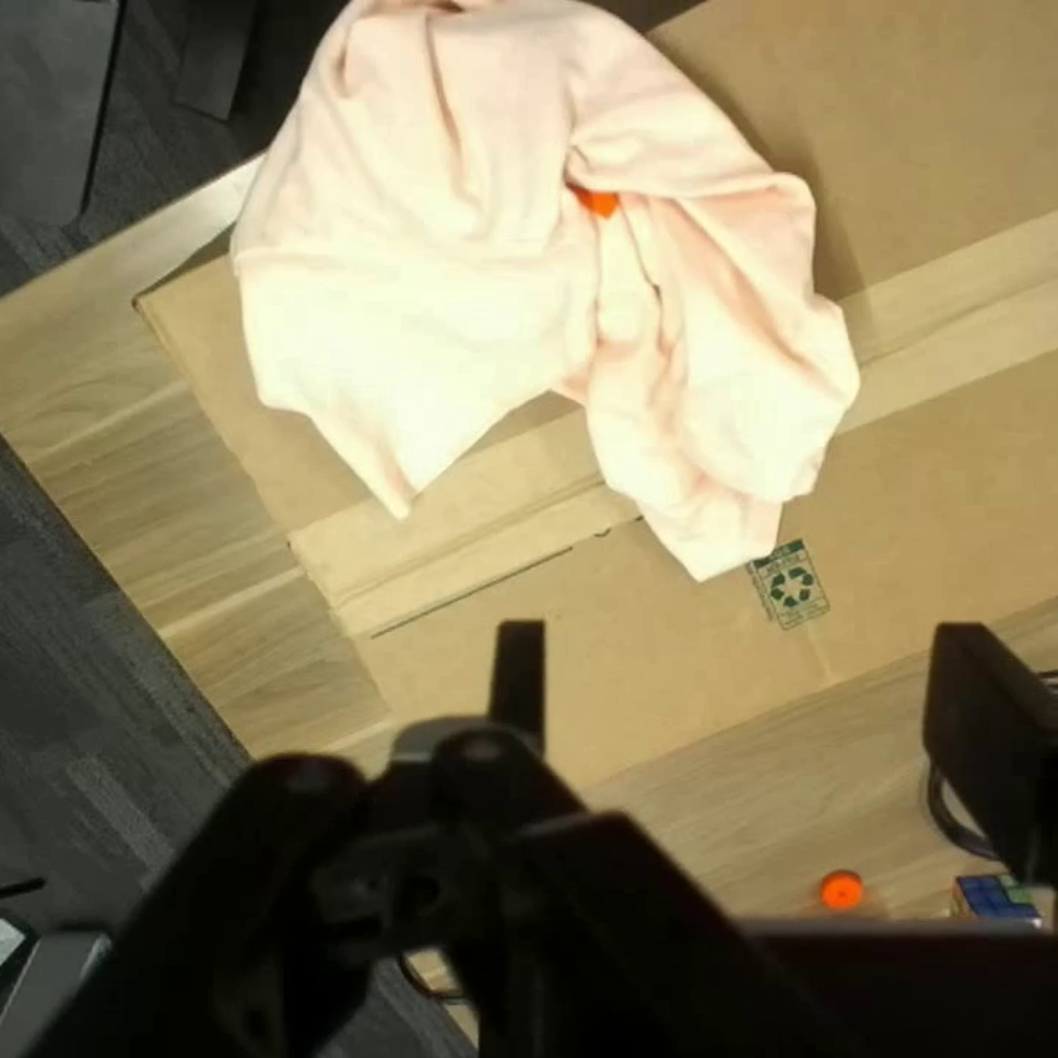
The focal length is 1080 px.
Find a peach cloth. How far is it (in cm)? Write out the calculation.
Location: (454, 265)
Edges: (269, 148), (837, 431)
Apparent size = sqrt((837 - 269)^2 + (431 - 148)^2) = 635 px
Physical size ≈ 28.6 cm
Depth = focal length * physical size / apparent size = 1080 * 28.6 / 635 = 48.6 cm
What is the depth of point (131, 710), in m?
1.81
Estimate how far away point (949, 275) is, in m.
0.51
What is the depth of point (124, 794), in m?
1.90
